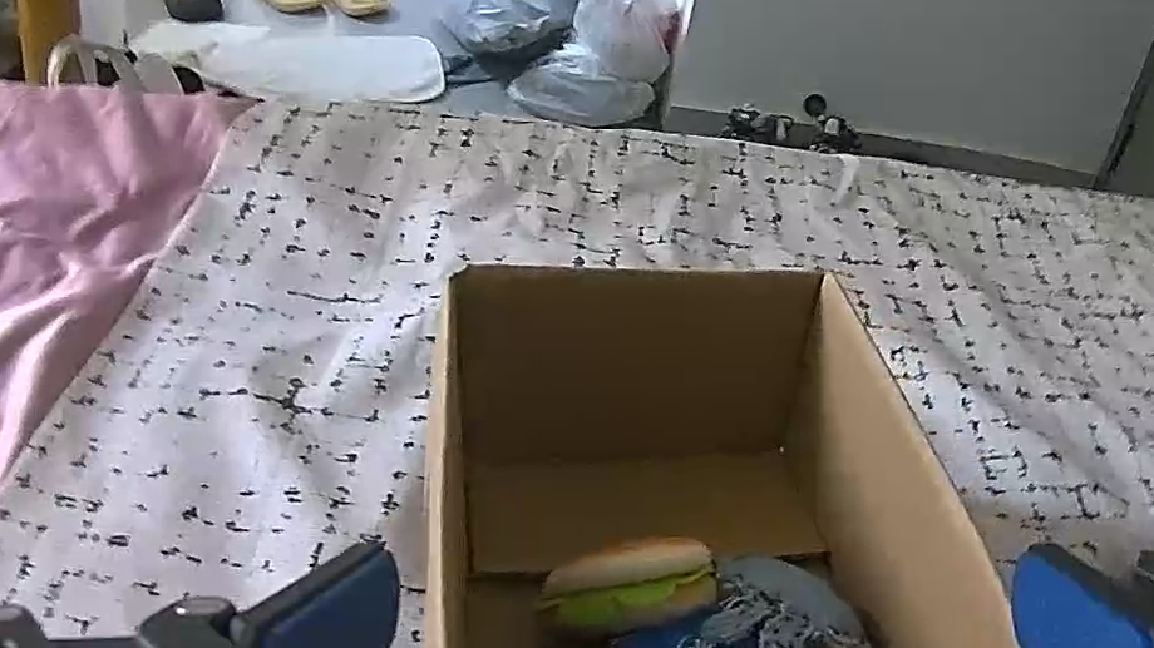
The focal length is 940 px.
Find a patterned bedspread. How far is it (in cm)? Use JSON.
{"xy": [1094, 355], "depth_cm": 58.2}
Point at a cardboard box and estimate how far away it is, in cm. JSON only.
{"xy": [731, 411], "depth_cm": 41.7}
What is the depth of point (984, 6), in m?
1.63
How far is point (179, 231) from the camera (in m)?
0.51
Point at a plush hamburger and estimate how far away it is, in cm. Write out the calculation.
Location: (647, 580)
Opposite edges: (541, 606), (714, 566)
Size in the image = √((714 − 541)² + (606 − 566)²) = 178 px
Actual size ≈ 6.4 cm
Distance from the camera = focal length × actual size / size in the image = 940 × 6.4 / 178 = 33.8 cm
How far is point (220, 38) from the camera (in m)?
1.70
